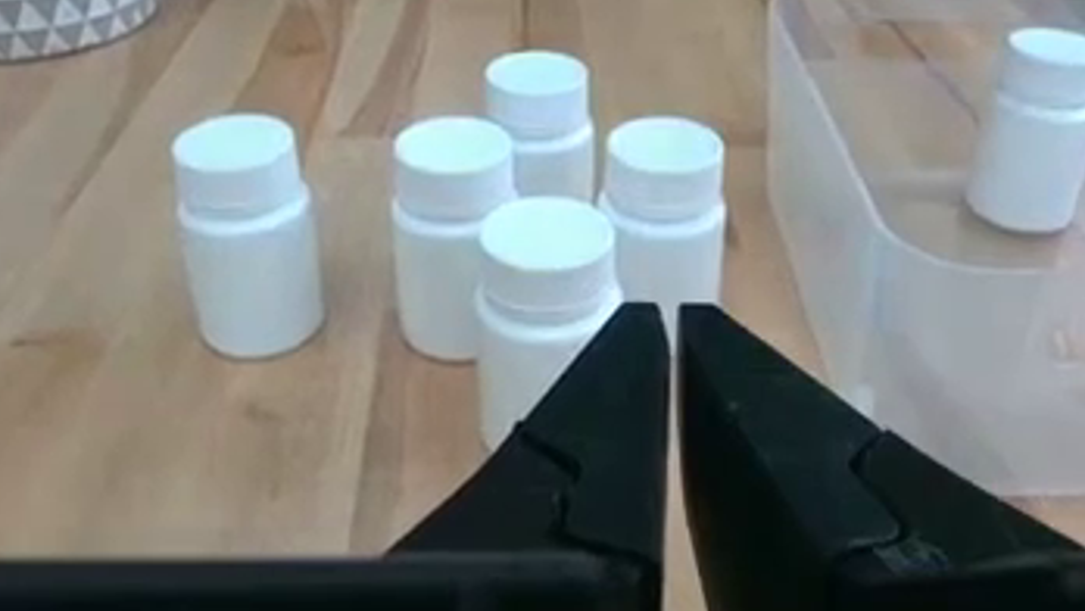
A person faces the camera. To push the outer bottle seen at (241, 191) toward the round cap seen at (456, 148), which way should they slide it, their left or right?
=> left
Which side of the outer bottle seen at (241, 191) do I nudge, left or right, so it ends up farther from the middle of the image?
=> right
